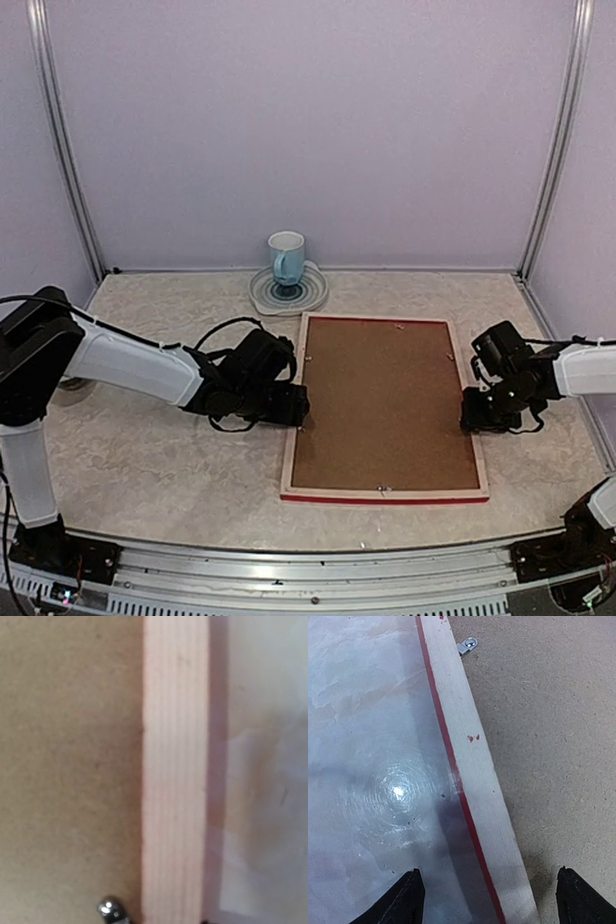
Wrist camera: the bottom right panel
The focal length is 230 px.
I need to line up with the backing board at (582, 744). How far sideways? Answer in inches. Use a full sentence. The arm's lateral step to align the jaws with the backing board at (582, 744) is 2.1 in right.
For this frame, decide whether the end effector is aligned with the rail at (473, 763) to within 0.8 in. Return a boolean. False
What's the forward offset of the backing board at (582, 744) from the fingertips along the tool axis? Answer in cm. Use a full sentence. Depth-wise, along the approach, the backing board at (582, 744) lies in front of the fingers by 5.3 cm.
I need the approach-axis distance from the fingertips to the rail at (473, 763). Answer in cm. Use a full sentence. Counting only the direction the gripper points, the rail at (473, 763) is ahead of the jaw tips by 2.2 cm.
